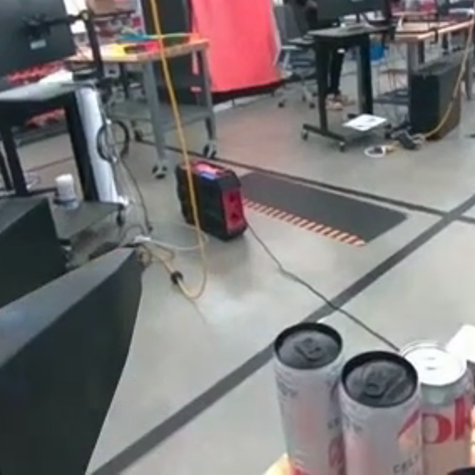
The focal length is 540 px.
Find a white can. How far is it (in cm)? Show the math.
Location: (378, 377)
Edges: (342, 415), (421, 412)
Apparent size = √((421 − 342)² + (415 − 412)²) = 79 px
Actual size ≈ 5.3 cm
Distance from the camera = focal length × actual size / apparent size = 540 × 5.3 / 79 = 36.2 cm
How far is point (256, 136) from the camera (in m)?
5.102
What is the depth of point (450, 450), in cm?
42.3
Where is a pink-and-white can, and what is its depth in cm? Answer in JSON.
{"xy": [445, 380], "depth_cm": 41.1}
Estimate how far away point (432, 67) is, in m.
4.435
